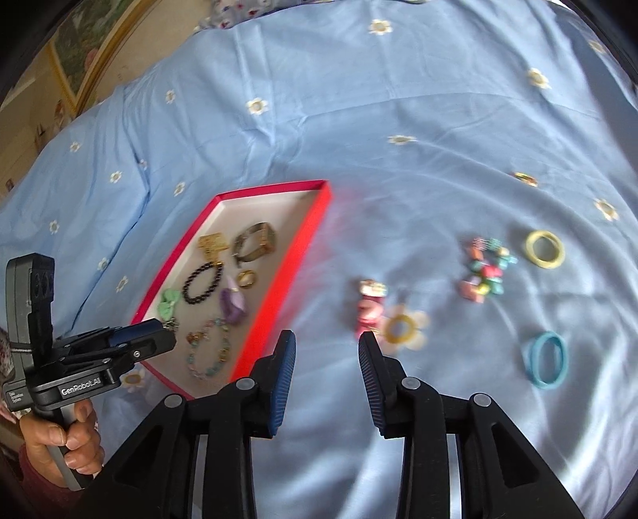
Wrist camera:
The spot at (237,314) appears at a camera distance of 8.9 inches.
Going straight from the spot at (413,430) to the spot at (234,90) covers 24.9 inches.
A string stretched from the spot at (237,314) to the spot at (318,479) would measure 6.4 inches.
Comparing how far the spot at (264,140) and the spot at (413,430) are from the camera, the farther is the spot at (264,140).
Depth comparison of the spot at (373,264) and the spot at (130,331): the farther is the spot at (373,264).
